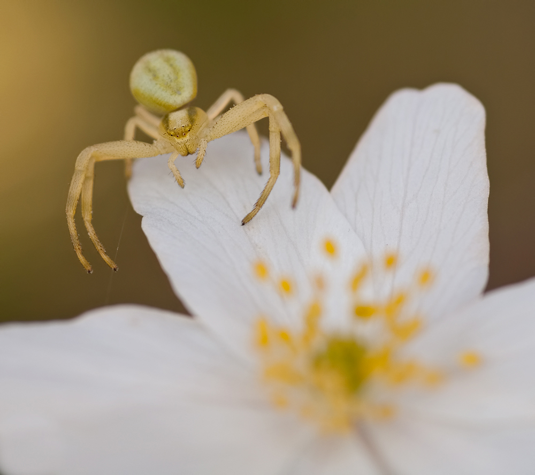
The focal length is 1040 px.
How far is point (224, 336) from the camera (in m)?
0.044
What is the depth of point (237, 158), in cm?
5.5
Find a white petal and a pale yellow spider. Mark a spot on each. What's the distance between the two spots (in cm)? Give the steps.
White petal: at (236, 247), depth ~ 4.8 cm
Pale yellow spider: at (178, 133), depth ~ 5.6 cm
Offset in the image plane ~ 0.7 cm
Depth offset = 5.6 - 4.8 = 0.8 cm
Distance = sqrt(offset in the image plane**2 + depth offset**2) = sqrt(0.7**2 + 0.8**2) = 1.1 cm
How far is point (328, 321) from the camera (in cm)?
4.7
